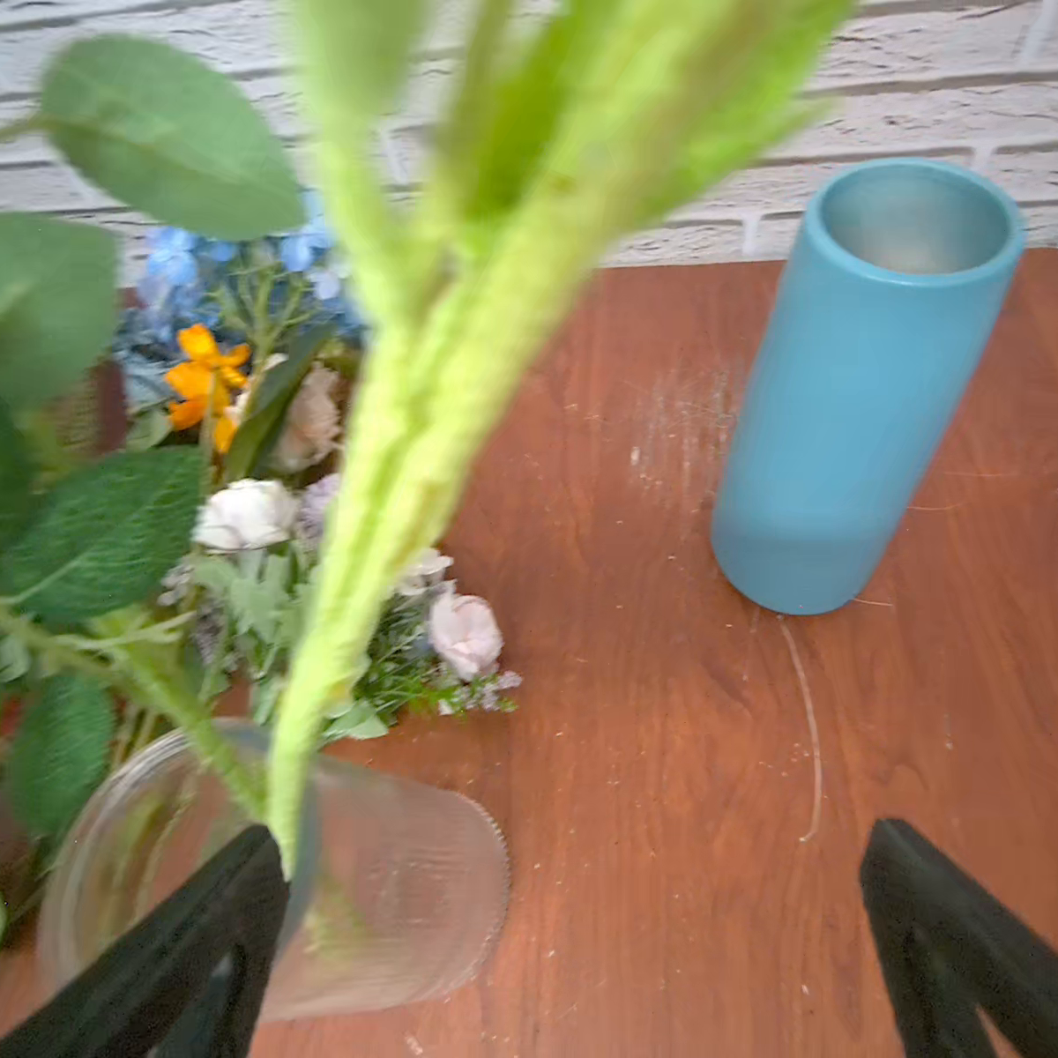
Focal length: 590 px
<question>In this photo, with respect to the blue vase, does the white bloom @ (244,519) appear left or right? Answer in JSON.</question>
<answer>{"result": "left"}</answer>
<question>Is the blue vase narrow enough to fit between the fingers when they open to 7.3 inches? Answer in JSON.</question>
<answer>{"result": true}</answer>
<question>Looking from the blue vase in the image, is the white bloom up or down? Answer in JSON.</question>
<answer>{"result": "down"}</answer>
